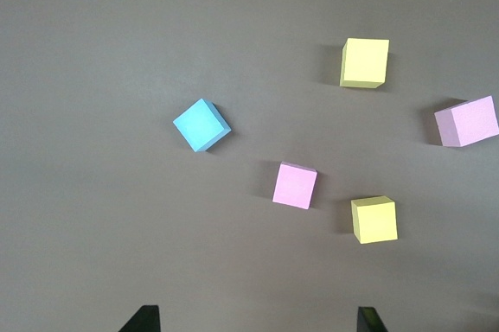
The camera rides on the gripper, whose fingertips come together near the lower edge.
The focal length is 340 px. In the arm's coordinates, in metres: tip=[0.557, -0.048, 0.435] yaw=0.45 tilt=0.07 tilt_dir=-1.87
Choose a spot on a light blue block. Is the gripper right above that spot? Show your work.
Light blue block: pixel (202, 126)
Where the gripper would land: (284, 204)
Gap right in the picture ≈ -0.126 m
Gap up in the picture ≈ 0.126 m
Picture right, in the arm's axes = (cos(yaw), sin(yaw)) = (cos(0.45), sin(0.45)) = (0.900, 0.435)
Picture up, in the arm's axes = (-sin(yaw), cos(yaw)) = (-0.435, 0.900)
Move = gap right × picture right + gap up × picture up = -0.126 × (0.900, 0.435) + 0.126 × (-0.435, 0.900) = (-0.168, 0.059) m
Target = tip + move = (0.557, -0.048) + (-0.168, 0.059) = (0.389, 0.011) m
Length of the move = √((-0.168)² + 0.059²) = 0.178 m
Lined up (within 0.02 m)? 0.178 ≥ 0.02, so no
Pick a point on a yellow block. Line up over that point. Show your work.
Yellow block: pixel (364, 54)
Where the gripper would land: (284, 204)
Gap right in the picture ≈ 0.123 m
Gap up in the picture ≈ 0.223 m
Picture right, in the arm's axes = (cos(yaw), sin(yaw)) = (cos(0.45), sin(0.45)) = (0.900, 0.435)
Picture up, in the arm's axes = (-sin(yaw), cos(yaw)) = (-0.435, 0.900)
Move = gap right × picture right + gap up × picture up = 0.123 × (0.900, 0.435) + 0.223 × (-0.435, 0.900) = (0.014, 0.254) m
Target = tip + move = (0.557, -0.048) + (0.014, 0.254) = (0.571, 0.206) m
Length of the move = √(0.014² + 0.254²) = 0.254 m
Lined up before the move (within 0.02 m)? 0.254 ≥ 0.02, so no
